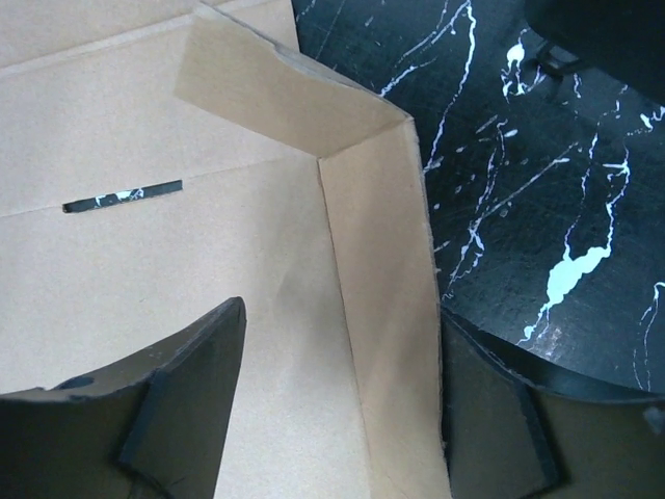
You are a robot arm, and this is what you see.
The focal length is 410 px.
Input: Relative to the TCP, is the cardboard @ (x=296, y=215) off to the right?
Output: no
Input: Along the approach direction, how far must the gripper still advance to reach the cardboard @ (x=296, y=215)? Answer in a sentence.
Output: To be level with the cardboard @ (x=296, y=215), the gripper must still advance 4.0 centimetres.
